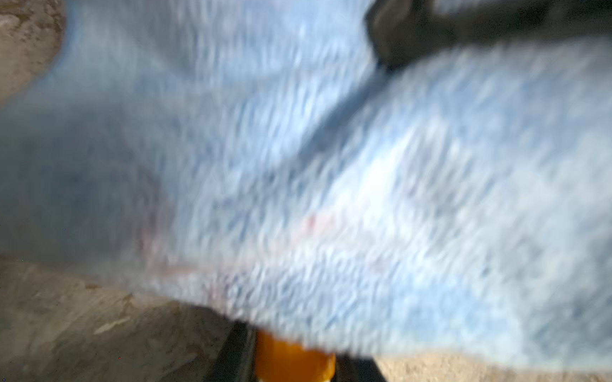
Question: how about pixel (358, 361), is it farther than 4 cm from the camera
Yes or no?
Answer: yes

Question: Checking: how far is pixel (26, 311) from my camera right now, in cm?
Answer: 8.2 cm or so.

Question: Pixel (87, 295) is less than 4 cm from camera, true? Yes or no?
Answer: no

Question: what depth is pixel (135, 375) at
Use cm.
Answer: I'd say 8.7 cm.

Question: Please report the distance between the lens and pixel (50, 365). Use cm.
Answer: 8.1 cm, roughly.

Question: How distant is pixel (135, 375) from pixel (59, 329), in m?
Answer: ~0.031 m

